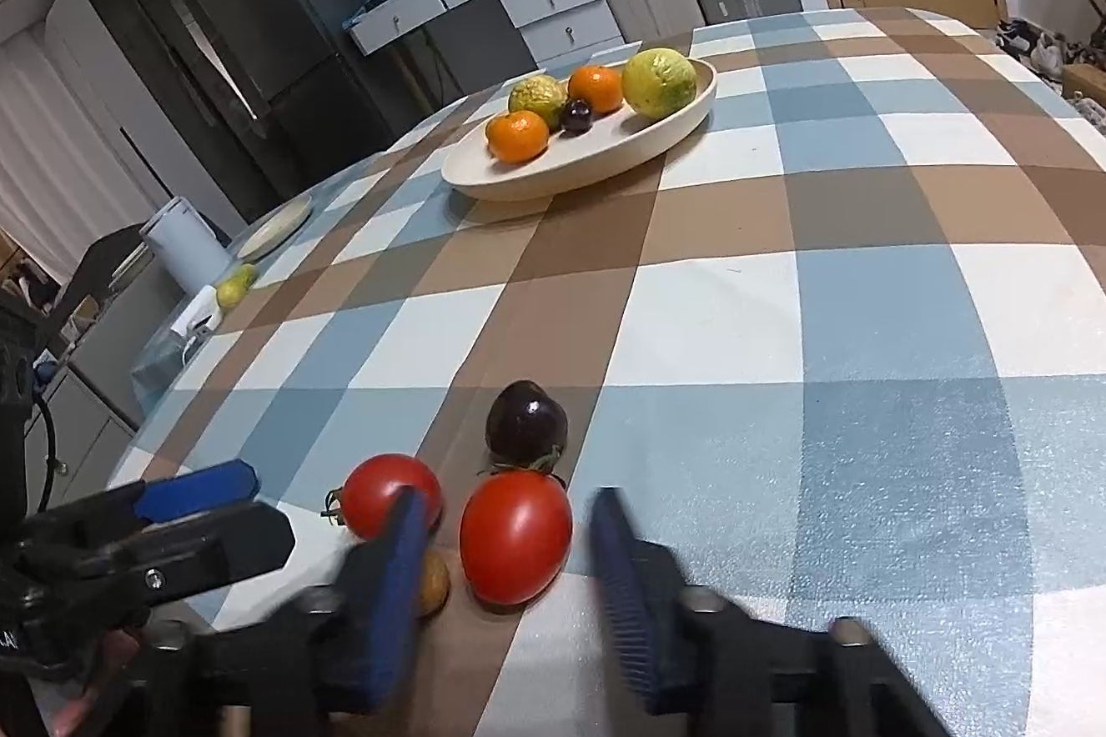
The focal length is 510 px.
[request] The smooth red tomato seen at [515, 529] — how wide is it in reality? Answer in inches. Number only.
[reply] 1.1
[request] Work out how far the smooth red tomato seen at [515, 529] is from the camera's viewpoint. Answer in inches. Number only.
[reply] 4.6
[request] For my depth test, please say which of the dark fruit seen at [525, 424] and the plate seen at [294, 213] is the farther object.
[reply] plate
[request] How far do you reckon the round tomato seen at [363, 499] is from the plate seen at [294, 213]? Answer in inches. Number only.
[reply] 39.1
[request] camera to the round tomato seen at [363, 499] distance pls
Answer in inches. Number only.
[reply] 5.7
